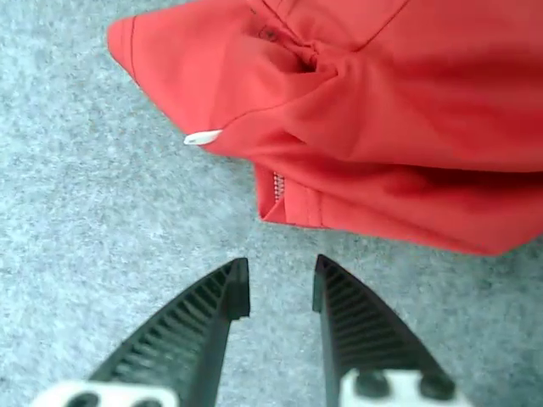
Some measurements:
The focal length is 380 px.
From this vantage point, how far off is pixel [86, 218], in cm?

About 24 cm from the camera.

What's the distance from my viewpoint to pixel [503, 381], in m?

Around 0.22 m.

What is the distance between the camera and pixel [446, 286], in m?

Close to 0.22 m.

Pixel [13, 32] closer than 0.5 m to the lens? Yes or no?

Yes

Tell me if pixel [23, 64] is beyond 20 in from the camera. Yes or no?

No

